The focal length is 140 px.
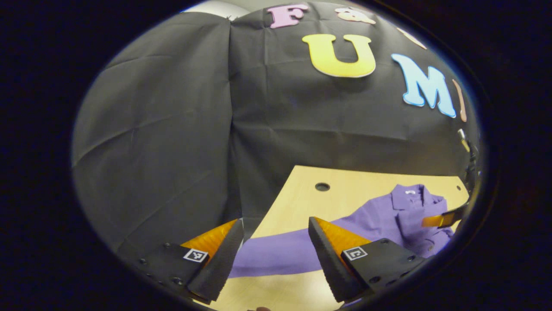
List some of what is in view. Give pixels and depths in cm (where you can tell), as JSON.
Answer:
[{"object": "outstretched sleeve", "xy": [276, 255], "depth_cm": 24.3}, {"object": "garment", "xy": [405, 211]}]

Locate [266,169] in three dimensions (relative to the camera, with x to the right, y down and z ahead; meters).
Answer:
(-0.057, 0.072, 0.837)

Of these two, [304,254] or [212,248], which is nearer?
[212,248]

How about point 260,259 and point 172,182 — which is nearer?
point 260,259

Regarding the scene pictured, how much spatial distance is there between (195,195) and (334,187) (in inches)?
25.52

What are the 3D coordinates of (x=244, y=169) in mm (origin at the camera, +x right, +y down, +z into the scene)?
(-212, 79, 899)

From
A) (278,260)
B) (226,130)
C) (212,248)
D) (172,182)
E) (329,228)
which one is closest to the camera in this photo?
(212,248)

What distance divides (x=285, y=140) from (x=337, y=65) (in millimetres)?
527

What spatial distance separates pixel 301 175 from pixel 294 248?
38.4cm

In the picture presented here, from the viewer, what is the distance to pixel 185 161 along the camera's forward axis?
0.531 metres

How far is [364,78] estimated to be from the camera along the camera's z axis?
44.6 centimetres

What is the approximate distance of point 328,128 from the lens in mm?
600

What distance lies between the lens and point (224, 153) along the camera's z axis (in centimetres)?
80.8

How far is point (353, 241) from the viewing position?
0.078m

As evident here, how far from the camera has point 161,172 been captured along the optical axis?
41.1cm

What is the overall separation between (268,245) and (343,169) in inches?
20.90

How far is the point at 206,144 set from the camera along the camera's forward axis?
0.651m

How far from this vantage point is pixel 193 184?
1.915ft
